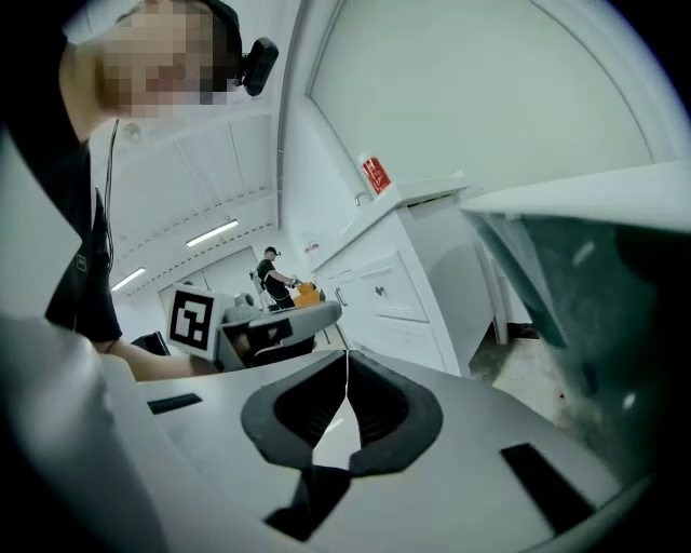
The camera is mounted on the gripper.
| bottle pixel | [375, 173] |
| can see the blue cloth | N |
